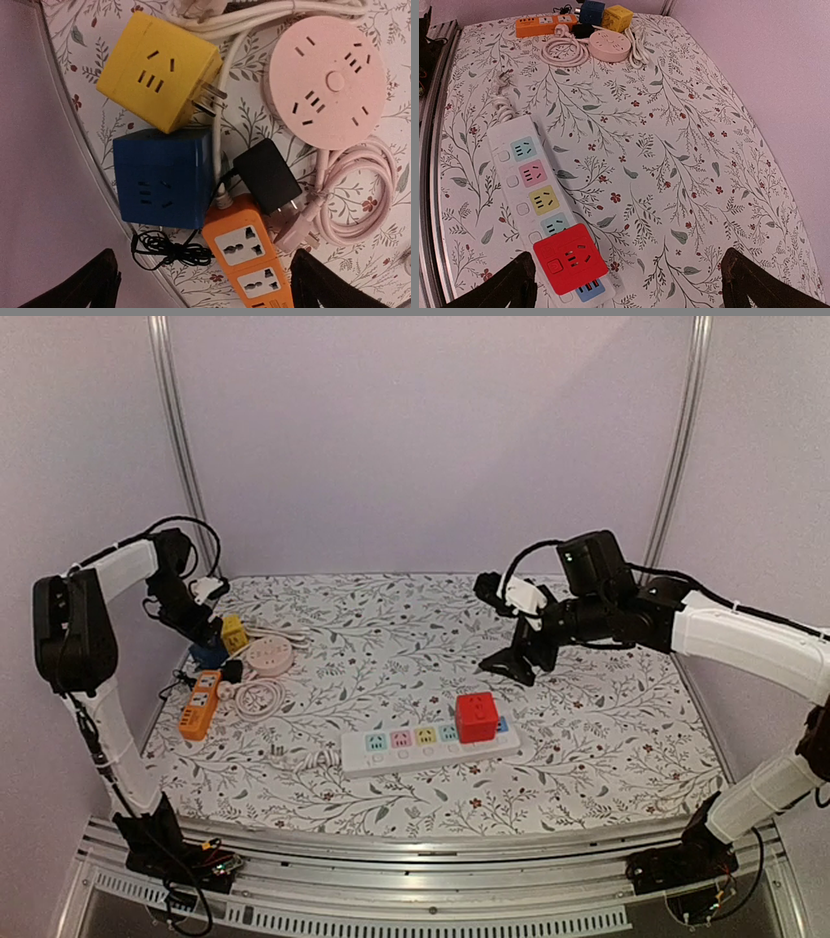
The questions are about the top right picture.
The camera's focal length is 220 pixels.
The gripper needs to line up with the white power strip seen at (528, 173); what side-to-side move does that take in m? 0.135m to the left
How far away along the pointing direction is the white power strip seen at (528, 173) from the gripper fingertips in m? 0.183m
